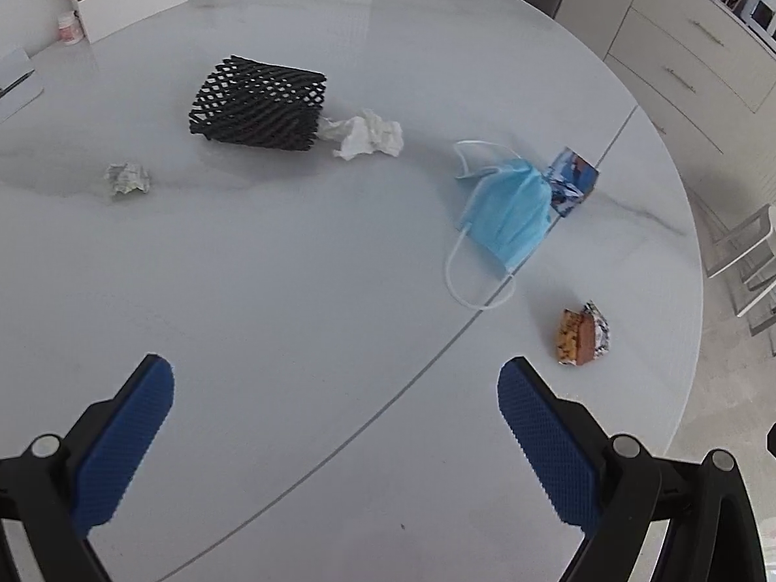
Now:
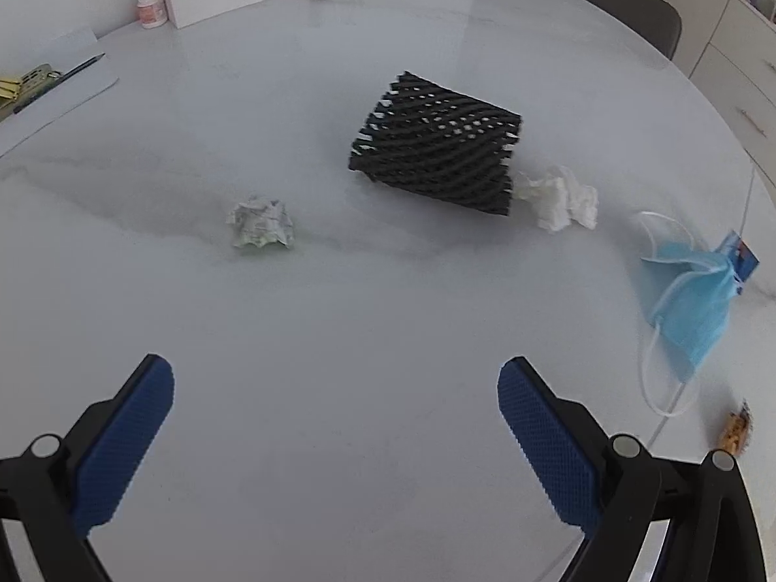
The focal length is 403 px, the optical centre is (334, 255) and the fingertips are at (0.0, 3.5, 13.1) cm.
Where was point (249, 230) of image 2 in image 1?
[118, 182]
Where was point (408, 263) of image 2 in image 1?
[228, 195]
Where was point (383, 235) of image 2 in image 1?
[212, 177]
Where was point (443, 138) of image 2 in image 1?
[253, 100]
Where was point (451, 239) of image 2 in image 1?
[266, 174]
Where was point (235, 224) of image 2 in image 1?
[109, 179]
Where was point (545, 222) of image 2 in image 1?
[337, 151]
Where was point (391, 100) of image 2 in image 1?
[215, 78]
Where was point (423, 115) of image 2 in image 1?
[238, 85]
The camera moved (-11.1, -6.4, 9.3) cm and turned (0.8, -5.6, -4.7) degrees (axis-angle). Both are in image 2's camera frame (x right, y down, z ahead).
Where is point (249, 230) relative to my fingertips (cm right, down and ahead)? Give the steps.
Same point in image 1: (118, 182)
Lens distortion: too large to triangulate
Depth by eye ≈ 28.0 cm
Right of the camera = (x - centre x) * depth / focal length = (249 - 334) * 28.0 / 403 = -5.9 cm
Down from the camera = (y - centre y) * depth / focal length = (230 - 255) * 28.0 / 403 = -1.7 cm
Offset = (right, down, depth) - fingertips = (-5.9, -1.7, 28.0) - (0.0, 3.5, 13.1) = (-5.9, -5.2, 14.9) cm
Is that point where the fingertips would close? no
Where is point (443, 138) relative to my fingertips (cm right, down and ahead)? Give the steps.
Same point in image 1: (253, 100)
Lens distortion: too large to triangulate
Depth by eye ≈ 27.7 cm
Right of the camera ≈ 8.0 cm
Down from the camera ≈ -8.5 cm
Offset = (right, down, depth) - fingertips = (8.0, -8.5, 27.7) - (0.0, 3.5, 13.1) = (8.0, -12.0, 14.6) cm
Is that point where the fingertips would close? no
